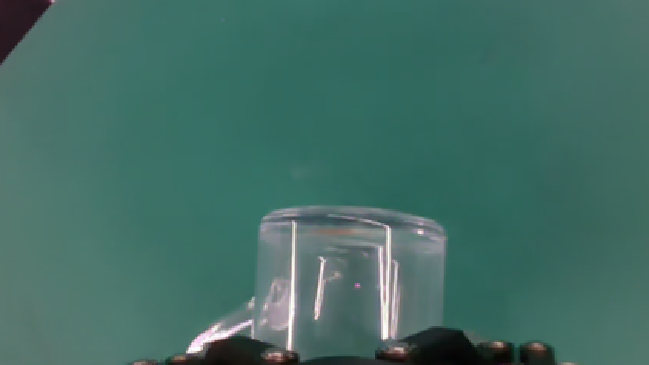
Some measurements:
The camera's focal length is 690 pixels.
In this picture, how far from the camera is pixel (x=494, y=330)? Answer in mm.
It's roughly 294 millimeters from the lens.
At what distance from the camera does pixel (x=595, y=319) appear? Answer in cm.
Looks like 28.6 centimeters.
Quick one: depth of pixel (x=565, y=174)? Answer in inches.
Estimated at 11.6 inches.
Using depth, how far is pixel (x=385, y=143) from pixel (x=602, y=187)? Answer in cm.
About 9.4 centimeters.
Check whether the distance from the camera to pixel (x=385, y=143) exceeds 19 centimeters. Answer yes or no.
Yes
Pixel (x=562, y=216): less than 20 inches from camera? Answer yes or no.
Yes
